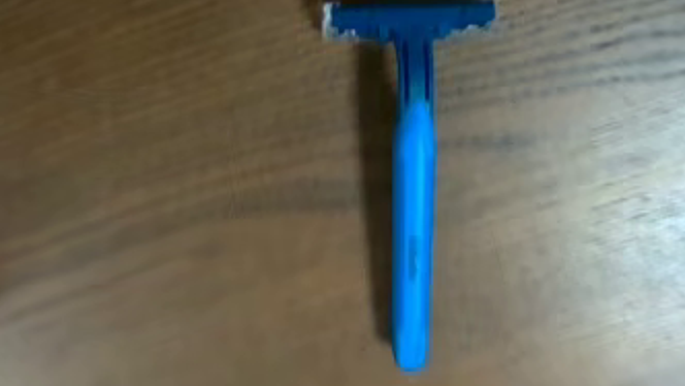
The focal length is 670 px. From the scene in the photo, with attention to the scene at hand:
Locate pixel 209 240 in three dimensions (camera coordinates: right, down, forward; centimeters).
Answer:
(-4.0, 1.4, 20.1)

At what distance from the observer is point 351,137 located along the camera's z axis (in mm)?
188

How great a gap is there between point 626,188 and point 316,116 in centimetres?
9.5

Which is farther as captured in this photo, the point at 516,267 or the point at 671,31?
the point at 516,267

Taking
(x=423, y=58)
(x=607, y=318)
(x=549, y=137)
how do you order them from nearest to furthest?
(x=423, y=58) → (x=549, y=137) → (x=607, y=318)

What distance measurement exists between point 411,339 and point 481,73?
8.3 centimetres

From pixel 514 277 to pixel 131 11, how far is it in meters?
0.14

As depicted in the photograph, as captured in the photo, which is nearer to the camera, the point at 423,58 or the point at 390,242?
the point at 423,58

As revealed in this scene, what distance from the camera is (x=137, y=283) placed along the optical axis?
0.676 feet

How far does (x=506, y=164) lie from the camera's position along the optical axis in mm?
193

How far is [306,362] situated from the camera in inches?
8.70

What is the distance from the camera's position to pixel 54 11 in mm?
171

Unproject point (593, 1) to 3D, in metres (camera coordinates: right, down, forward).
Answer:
(0.066, -0.051, 0.175)

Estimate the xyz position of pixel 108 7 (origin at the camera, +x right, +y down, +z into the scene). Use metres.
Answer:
(-0.060, -0.047, 0.171)

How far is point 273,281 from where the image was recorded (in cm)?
20.7

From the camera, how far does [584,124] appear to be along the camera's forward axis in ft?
0.62

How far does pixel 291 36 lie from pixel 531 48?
64mm

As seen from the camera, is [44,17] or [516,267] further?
[516,267]

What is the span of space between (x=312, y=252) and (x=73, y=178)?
0.236 feet

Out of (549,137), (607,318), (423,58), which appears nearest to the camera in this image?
(423,58)

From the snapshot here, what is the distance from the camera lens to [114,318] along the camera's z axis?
0.693 ft

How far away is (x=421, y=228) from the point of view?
0.608 ft
